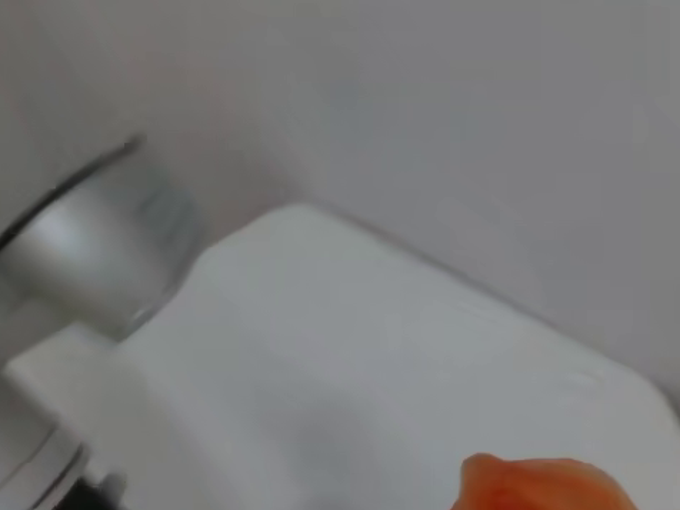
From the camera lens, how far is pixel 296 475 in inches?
21.54

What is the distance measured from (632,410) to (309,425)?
20.9 centimetres

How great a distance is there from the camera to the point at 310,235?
0.78 m

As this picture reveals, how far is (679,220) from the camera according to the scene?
0.46 m

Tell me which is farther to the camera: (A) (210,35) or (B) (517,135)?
(A) (210,35)

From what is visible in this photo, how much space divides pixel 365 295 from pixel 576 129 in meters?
0.27

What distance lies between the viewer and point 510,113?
1.678 ft

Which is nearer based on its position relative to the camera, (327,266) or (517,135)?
(517,135)

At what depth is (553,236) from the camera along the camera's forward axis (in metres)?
0.55

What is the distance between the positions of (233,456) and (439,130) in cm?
25.5

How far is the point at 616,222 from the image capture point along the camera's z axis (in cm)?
50.0

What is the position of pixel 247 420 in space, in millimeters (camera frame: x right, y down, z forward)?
(-64, 115, 597)

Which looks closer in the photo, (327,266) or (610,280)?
(610,280)

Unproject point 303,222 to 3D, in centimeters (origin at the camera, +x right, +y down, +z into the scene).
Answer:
(-3.4, -3.0, 79.6)

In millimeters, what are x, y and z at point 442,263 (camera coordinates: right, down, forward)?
(80, 7, 674)

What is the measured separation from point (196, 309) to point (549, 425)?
0.31 meters

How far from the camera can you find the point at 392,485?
0.53 meters

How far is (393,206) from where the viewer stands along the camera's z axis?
0.68 m

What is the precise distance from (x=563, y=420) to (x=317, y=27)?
31.1 cm

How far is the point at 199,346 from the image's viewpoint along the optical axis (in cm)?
67.6

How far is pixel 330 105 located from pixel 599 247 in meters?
0.23
